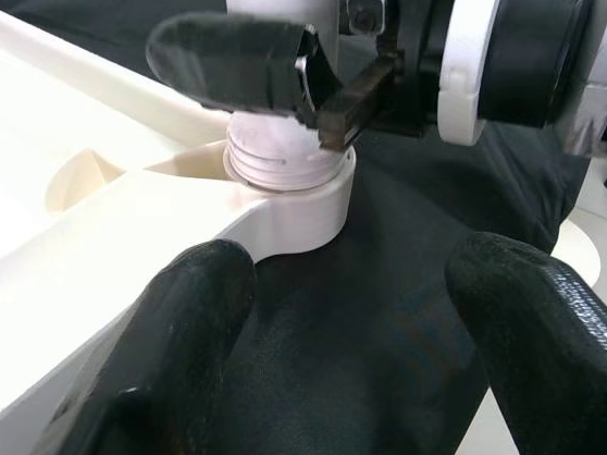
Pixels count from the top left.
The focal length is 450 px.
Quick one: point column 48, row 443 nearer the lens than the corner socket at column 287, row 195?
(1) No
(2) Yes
2
